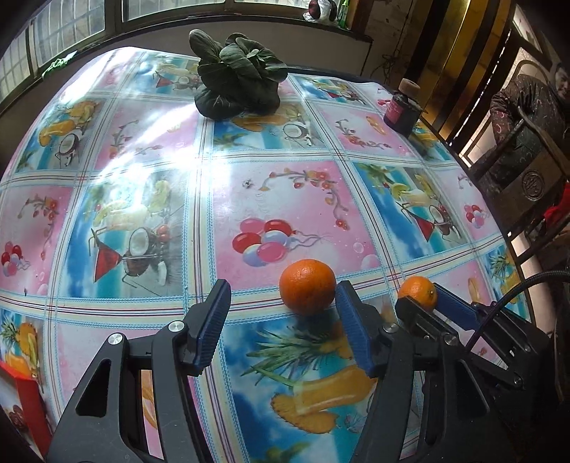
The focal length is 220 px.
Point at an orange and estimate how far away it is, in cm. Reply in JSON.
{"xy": [307, 283], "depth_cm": 12.1}
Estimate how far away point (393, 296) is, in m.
0.155
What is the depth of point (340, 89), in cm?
36.4
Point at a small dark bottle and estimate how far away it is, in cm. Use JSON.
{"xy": [402, 113], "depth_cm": 27.9}
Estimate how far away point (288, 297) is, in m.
0.127
